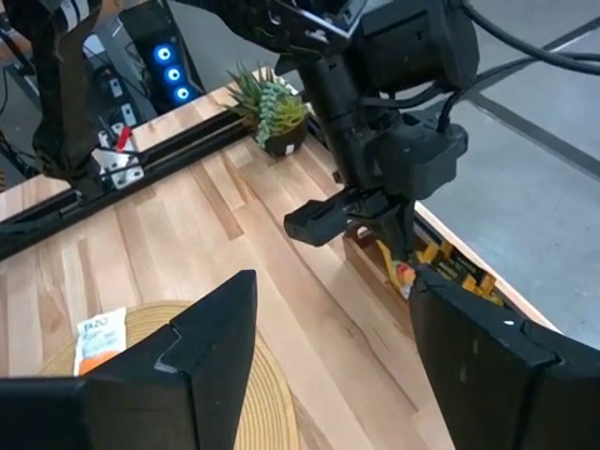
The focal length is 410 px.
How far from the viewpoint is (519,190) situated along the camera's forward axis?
1.559 metres

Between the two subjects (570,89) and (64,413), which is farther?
(570,89)

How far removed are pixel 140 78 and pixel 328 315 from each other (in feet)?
6.660

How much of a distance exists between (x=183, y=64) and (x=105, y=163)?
1.654 m

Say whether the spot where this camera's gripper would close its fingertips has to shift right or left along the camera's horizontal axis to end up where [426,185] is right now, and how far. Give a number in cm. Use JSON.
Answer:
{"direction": "right", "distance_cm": 8.5}

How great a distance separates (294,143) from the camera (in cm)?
65.3

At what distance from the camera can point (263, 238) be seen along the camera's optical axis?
0.576 m

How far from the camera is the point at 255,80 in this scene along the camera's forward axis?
62.8 cm

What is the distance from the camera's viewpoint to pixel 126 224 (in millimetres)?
650

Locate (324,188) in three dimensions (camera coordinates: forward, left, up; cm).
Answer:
(61.1, -3.6, 5.6)

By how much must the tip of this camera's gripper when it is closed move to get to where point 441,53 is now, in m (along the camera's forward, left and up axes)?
(0.156, -0.082, 0.131)

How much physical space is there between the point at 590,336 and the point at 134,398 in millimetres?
1456

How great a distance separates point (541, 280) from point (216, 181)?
1153 mm

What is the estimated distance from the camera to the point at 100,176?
67.2 centimetres

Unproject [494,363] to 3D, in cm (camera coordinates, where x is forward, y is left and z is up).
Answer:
(6.8, -3.3, -2.3)

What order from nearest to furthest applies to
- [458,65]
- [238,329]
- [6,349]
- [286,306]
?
[238,329], [458,65], [286,306], [6,349]

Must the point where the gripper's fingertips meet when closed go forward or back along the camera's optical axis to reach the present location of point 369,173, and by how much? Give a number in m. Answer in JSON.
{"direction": "forward", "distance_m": 0.226}

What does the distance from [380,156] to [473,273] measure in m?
0.167

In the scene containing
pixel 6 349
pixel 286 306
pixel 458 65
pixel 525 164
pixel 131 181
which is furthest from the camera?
pixel 525 164

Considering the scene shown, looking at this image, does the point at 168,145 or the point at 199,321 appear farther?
the point at 168,145

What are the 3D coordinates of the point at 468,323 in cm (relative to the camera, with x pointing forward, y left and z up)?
(7.6, -3.1, -1.8)

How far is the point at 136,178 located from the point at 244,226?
229 millimetres

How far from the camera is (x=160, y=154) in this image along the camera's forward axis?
721 millimetres

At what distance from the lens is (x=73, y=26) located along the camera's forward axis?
1.300ft

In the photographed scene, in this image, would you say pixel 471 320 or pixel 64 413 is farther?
pixel 471 320

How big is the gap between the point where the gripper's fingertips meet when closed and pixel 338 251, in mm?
428

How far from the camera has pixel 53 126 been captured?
53.4 cm
